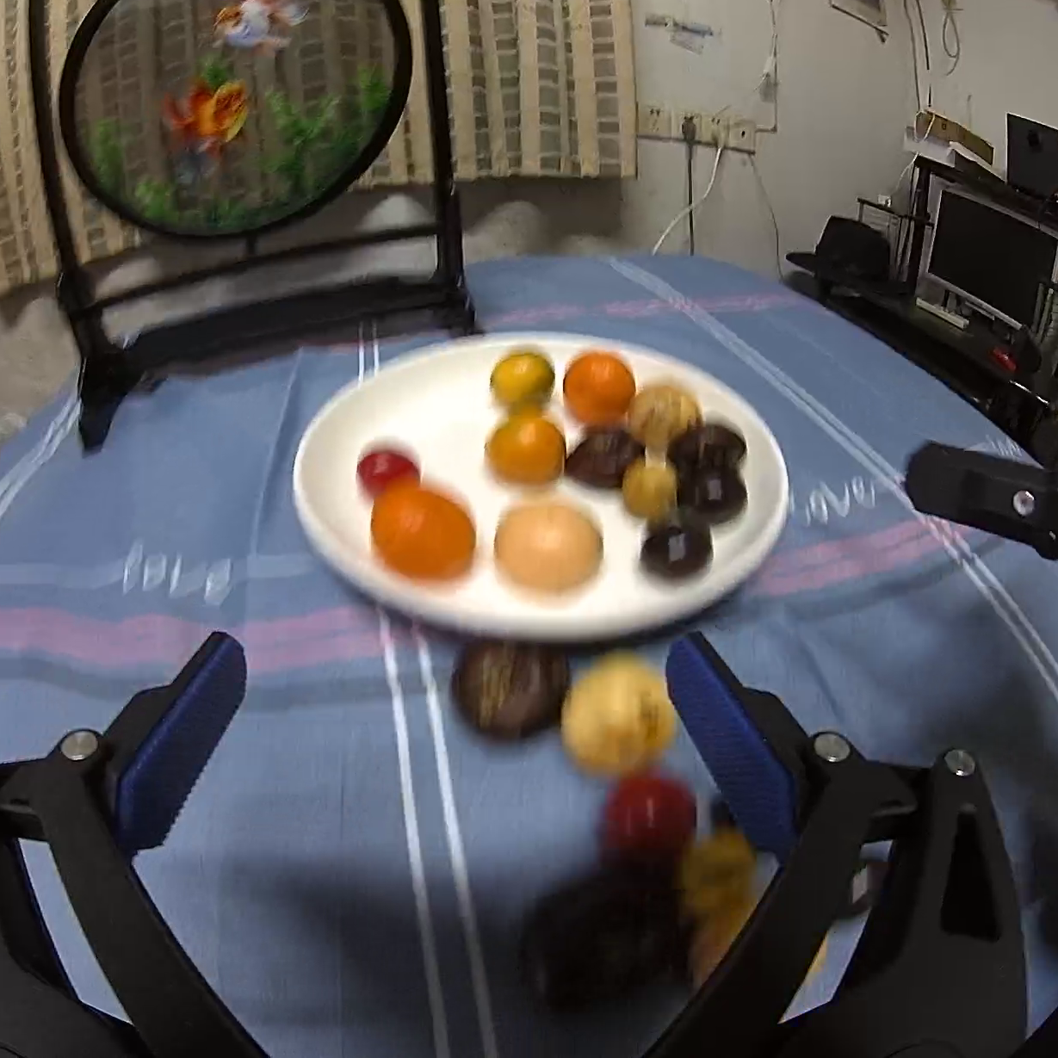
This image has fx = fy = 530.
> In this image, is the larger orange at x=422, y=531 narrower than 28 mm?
No
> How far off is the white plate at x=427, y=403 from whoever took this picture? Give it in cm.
34.2 cm.
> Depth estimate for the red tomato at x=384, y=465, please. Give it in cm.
Looks like 25.8 cm.
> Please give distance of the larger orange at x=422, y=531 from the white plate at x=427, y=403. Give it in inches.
Roughly 6.0 in.
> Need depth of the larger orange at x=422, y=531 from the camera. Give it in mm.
I'd estimate 208 mm.
